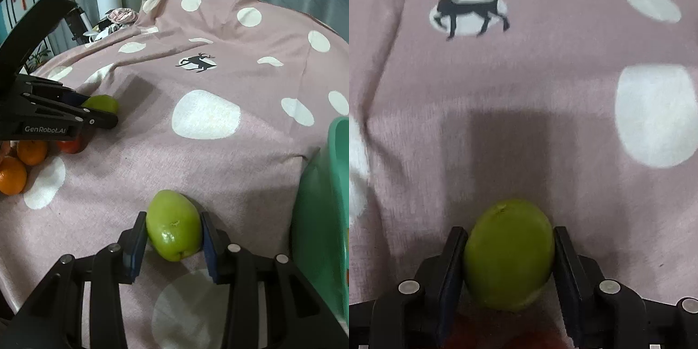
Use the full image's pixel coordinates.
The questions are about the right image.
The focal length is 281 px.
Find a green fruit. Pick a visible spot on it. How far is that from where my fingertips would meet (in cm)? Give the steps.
Where the fingertips would meet: at (508, 234), depth ~ 13.1 cm
Green fruit: at (509, 253), depth ~ 9.7 cm
Forward = object depth - fingertip depth = 9.7 - 13.1 = -3.4 cm
Right of the fingertips ~ 0.0 cm
Down from the fingertips ~ -0.2 cm
Straight-line distance = sqrt(forward**2 + right**2 + down**2) = sqrt((-3.4)**2 + 0.0**2 + (-0.2)**2) = 3.4 cm
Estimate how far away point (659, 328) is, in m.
0.06
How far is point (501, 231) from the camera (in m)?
0.10
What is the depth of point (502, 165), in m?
0.14
